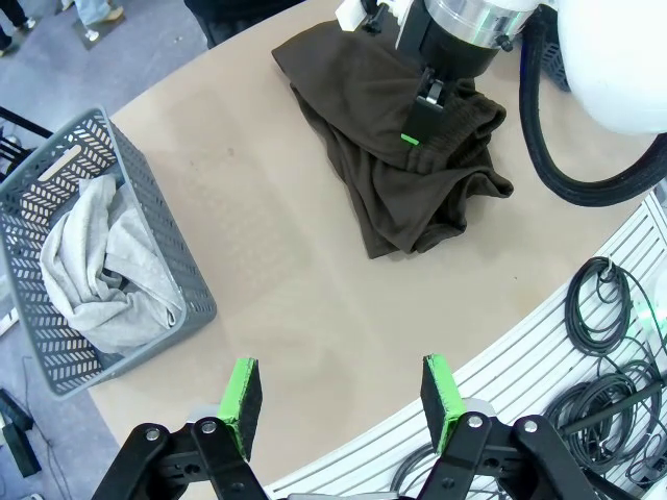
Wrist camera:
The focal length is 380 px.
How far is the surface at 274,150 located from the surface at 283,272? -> Best guess: 166 millimeters.
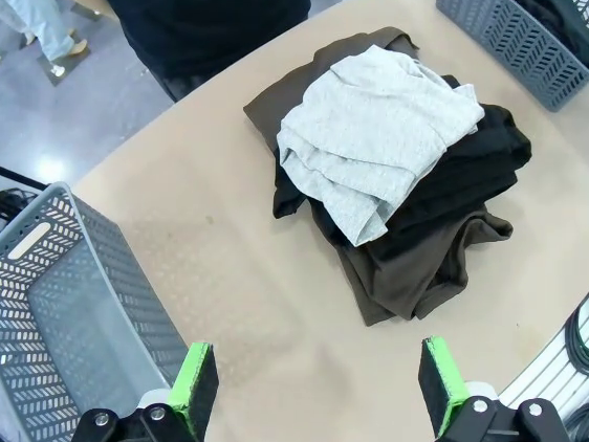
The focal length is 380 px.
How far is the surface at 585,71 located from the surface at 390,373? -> Best guess: 465 millimeters.
